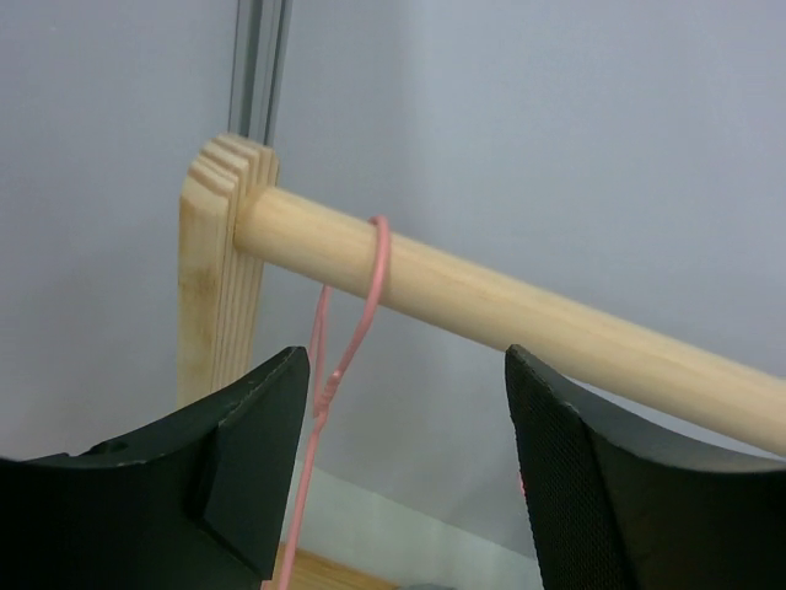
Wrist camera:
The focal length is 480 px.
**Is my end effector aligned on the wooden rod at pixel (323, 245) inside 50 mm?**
yes

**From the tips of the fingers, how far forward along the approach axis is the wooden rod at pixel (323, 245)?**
44 mm ahead.

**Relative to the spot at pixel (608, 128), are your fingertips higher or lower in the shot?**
The fingertips are lower in the shot.

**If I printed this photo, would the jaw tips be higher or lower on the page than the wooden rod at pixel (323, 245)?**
In the photo, the jaw tips appear lower than the wooden rod at pixel (323, 245).

